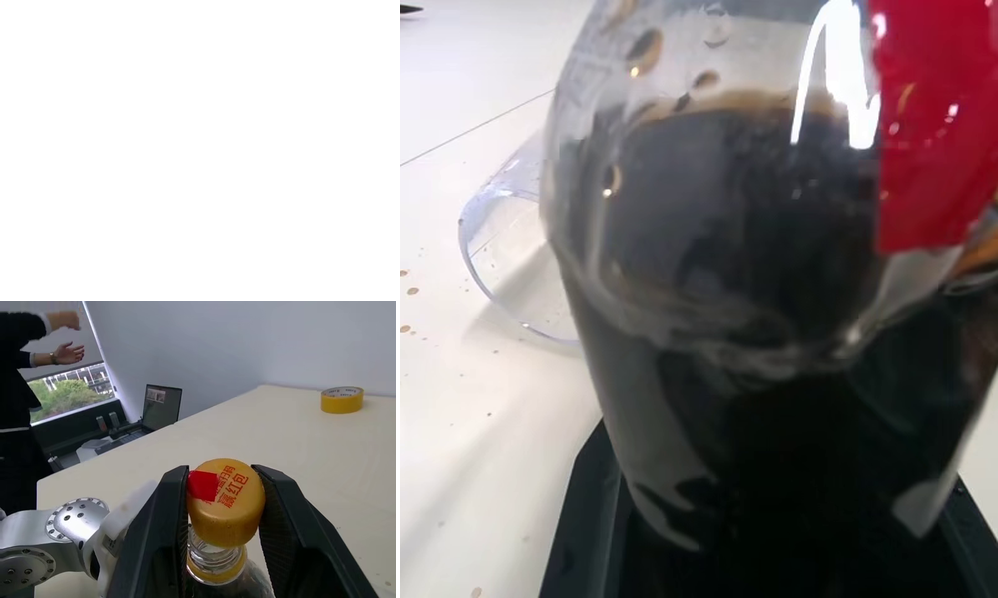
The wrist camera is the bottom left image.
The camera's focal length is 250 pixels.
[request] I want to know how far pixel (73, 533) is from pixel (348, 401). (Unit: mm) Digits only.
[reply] 573
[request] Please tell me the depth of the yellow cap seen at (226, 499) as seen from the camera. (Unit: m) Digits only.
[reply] 0.078
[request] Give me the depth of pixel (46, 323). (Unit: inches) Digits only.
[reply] 34.0
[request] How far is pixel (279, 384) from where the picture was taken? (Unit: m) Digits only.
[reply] 0.793
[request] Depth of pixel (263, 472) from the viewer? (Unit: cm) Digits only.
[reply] 8.7
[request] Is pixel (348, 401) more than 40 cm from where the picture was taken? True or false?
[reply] true
